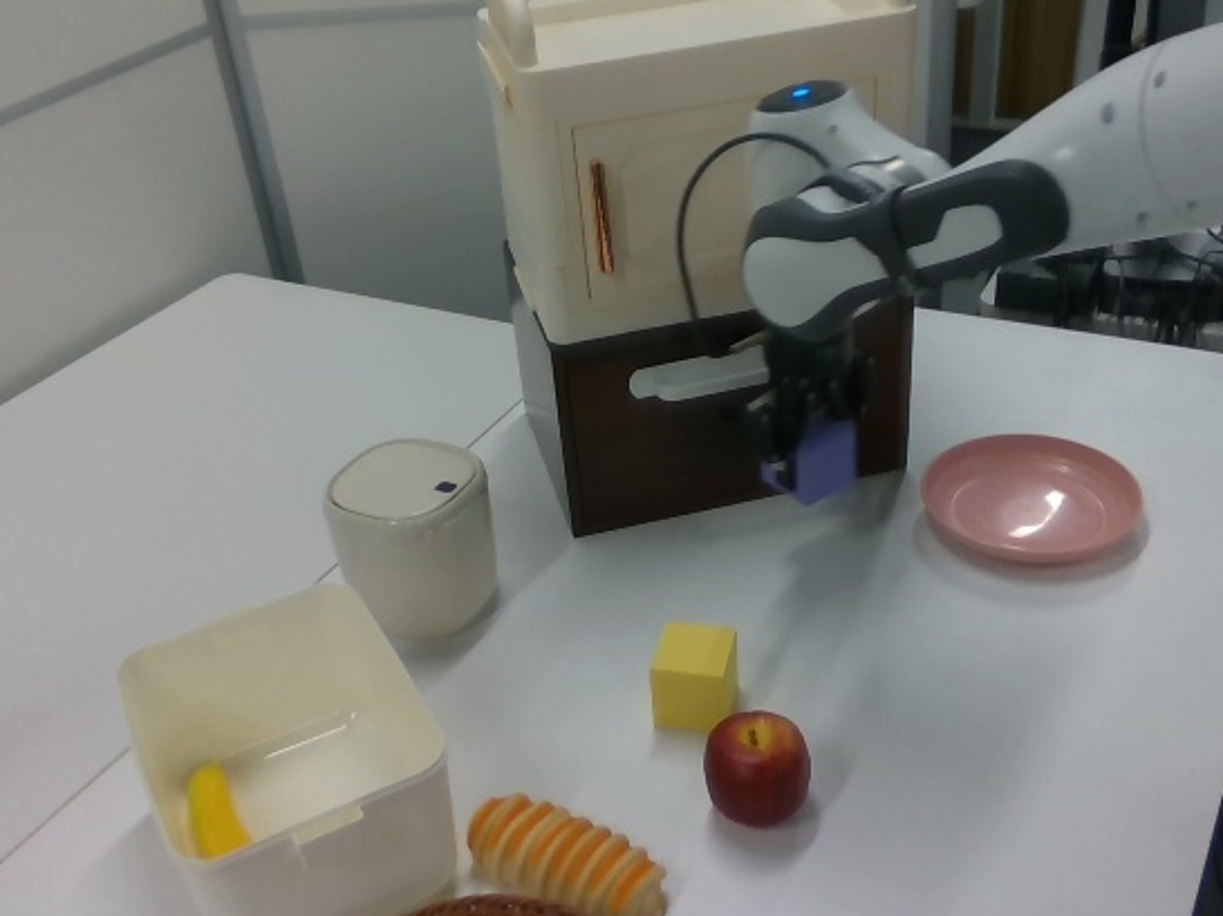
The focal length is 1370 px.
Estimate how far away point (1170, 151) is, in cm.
74.0
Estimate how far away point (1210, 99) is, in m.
0.717
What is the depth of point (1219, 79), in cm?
71.4
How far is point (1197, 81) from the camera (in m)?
0.724
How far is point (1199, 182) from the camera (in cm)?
73.9
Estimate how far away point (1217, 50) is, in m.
0.721
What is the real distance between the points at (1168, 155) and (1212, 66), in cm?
5.0
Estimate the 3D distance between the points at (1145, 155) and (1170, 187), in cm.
2.2
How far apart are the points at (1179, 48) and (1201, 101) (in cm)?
4.5
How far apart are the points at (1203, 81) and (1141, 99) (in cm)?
3.8
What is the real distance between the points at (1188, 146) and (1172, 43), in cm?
6.9
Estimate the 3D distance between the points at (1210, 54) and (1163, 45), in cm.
4.5
